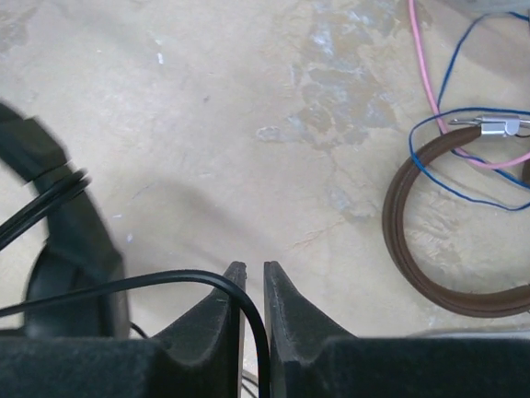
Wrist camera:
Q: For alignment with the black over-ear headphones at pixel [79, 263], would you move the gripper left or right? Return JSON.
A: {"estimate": "left"}
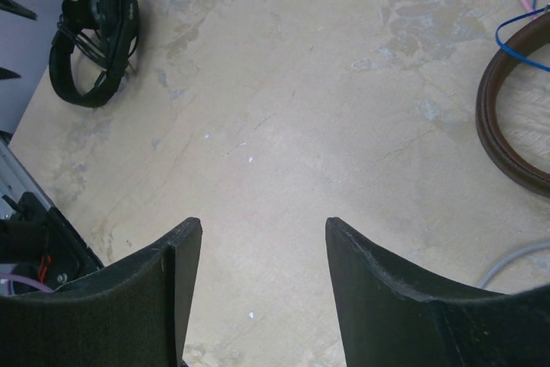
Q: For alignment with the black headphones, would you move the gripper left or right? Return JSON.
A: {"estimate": "left"}
